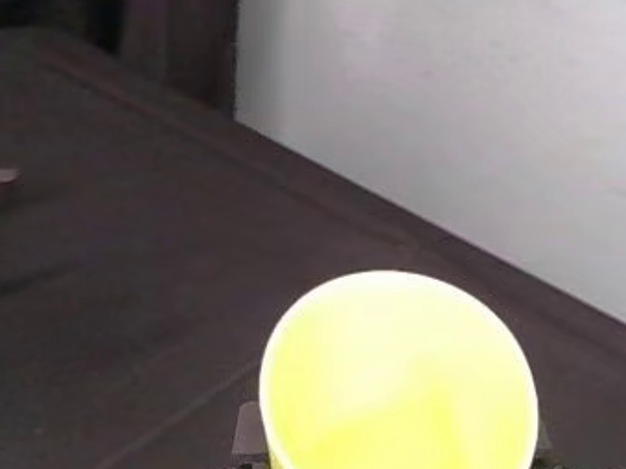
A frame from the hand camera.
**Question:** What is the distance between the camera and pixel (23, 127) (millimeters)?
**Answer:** 627 millimeters

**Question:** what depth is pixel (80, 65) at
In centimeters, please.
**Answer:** 74.9 centimeters

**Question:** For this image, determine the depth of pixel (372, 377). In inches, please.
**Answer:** 7.3 inches

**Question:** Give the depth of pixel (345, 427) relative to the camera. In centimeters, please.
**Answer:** 19.2 centimeters

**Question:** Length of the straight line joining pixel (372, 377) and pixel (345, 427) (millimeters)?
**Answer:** 17 millimeters

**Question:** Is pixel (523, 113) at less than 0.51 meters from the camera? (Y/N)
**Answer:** N

